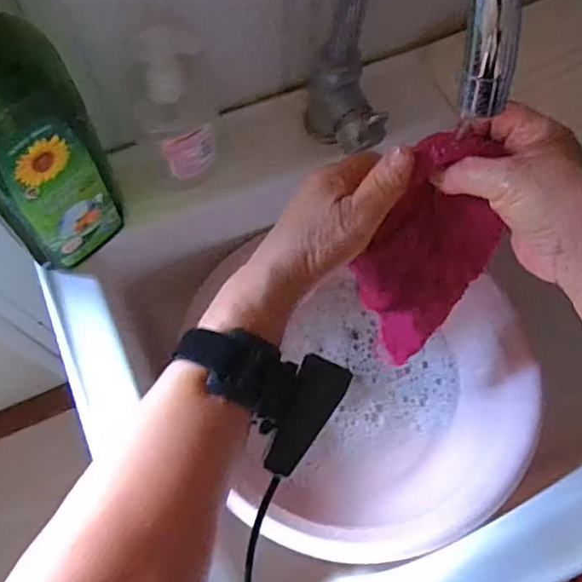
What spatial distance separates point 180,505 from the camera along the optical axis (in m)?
0.258

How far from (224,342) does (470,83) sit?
0.173m

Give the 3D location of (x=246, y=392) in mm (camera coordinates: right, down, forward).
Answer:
(-22, 51, 288)

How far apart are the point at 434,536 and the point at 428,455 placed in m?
0.128

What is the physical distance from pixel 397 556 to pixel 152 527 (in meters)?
0.284

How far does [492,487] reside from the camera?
1.570 ft

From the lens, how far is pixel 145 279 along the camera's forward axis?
577mm

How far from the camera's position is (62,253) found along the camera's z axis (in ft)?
1.515

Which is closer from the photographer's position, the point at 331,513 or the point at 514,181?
the point at 514,181

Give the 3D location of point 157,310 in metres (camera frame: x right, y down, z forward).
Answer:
(-0.138, 0.020, 0.588)

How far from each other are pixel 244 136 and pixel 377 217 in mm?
256

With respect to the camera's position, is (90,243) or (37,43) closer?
(37,43)

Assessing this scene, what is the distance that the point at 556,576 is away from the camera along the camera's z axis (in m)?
0.411

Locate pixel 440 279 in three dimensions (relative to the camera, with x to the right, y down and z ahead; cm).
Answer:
(10.8, -0.9, 41.0)

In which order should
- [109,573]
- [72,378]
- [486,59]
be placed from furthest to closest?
[72,378] → [486,59] → [109,573]

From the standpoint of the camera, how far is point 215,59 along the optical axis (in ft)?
1.581

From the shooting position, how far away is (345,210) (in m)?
0.327

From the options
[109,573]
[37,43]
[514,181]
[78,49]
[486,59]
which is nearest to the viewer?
[109,573]

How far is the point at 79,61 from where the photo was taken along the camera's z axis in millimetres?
423

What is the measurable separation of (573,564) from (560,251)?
0.252 metres

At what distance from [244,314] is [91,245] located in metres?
0.237

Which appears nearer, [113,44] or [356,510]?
[113,44]

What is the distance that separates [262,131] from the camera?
21.37 inches
